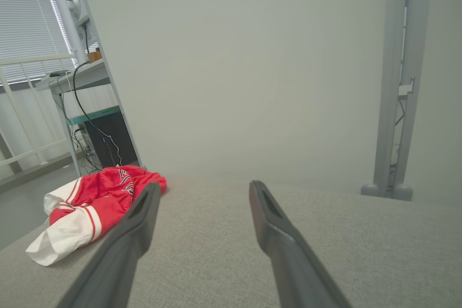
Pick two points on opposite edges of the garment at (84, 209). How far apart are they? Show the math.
Physical size ≈ 25.0 cm
Edge pixels: (40, 234), (153, 172)
Size in the image = sqrt((153 - 40)^2 + (234 - 172)^2) = 129 px
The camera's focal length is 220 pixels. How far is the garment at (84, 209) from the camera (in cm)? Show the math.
Distance from the camera = focal length * physical size / size in the image = 220 * 25.0 / 129 = 42.6 cm
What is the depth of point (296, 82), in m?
0.586
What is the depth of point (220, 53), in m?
0.669
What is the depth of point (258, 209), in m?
0.090
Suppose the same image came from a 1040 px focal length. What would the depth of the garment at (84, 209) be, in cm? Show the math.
Distance from the camera = focal length * physical size / size in the image = 1040 * 25.0 / 129 = 201.6 cm
